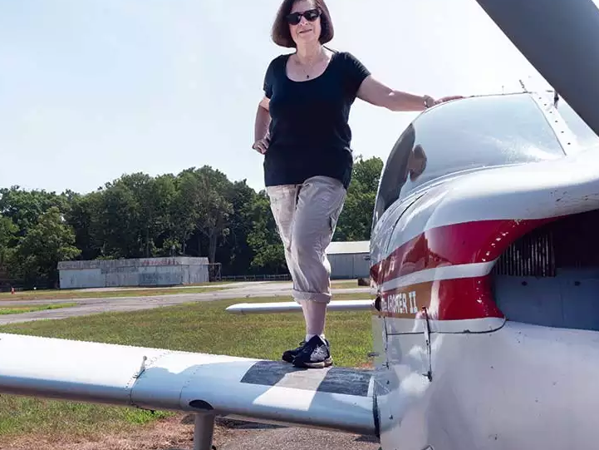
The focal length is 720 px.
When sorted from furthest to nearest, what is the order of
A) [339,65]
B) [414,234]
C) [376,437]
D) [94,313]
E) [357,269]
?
[357,269] > [94,313] > [339,65] > [376,437] > [414,234]

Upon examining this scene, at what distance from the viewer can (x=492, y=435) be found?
181cm

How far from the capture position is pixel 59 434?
656 centimetres

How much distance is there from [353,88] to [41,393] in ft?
7.55

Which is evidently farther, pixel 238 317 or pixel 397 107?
pixel 238 317

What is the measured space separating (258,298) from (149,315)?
27.3 feet

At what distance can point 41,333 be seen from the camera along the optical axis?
15.5 m

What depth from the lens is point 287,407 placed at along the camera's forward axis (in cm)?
331

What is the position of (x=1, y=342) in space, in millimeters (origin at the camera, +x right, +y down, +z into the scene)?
(-1721, 680, 4280)

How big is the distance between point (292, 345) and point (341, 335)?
2079mm

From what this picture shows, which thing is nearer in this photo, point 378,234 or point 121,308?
point 378,234

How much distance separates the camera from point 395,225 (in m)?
2.73

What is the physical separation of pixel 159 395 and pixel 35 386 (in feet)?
2.27

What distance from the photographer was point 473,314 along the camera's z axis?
1806 millimetres

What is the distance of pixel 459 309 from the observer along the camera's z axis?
184 centimetres

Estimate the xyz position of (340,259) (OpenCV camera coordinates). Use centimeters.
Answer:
(352, 290, 6129)

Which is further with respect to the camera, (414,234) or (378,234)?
(378,234)

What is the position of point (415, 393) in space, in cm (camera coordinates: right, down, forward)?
(36, 52, 221)

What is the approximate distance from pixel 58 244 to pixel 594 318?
77700mm

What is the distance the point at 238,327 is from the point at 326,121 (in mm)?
12407

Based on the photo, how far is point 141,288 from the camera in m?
59.3

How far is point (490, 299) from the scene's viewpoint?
179cm

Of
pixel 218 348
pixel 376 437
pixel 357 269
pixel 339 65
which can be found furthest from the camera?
pixel 357 269
